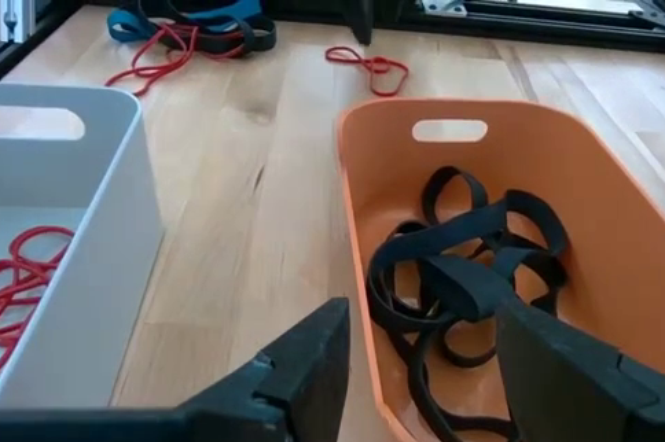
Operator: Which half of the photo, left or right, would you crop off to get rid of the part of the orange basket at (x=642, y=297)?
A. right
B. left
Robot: A.
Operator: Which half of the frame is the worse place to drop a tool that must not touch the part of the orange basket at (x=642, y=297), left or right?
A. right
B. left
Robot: A.
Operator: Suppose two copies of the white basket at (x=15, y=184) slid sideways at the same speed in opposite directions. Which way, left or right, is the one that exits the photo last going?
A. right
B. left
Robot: A.
